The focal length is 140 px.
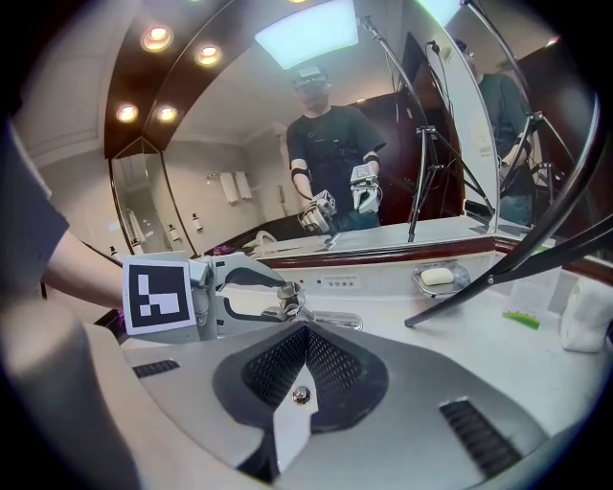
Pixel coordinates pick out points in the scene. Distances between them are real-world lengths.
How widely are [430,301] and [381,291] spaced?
0.379 ft

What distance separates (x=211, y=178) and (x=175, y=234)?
29.50 inches

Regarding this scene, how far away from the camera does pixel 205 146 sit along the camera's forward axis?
1.287 m

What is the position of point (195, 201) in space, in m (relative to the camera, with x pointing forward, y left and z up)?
(1.231, 1.146, 0.477)

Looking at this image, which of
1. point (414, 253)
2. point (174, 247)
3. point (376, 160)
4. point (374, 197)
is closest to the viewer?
point (414, 253)

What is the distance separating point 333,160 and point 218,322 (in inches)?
33.82

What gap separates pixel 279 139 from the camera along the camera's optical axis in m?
1.611

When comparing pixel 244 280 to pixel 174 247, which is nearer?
pixel 244 280

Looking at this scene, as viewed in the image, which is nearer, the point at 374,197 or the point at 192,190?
the point at 374,197

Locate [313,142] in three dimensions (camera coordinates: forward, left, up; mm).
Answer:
(725, -34, 610)

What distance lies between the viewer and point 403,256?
26.3cm

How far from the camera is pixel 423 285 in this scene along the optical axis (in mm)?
213

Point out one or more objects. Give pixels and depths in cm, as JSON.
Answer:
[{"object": "faucet", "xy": [331, 317], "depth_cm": 31.4}]

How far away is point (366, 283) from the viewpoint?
1.059ft

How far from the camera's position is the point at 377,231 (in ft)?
2.435

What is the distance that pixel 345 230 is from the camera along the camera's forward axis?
2.864 ft

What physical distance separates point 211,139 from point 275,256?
1.954 meters

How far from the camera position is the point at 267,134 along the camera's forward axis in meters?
1.616
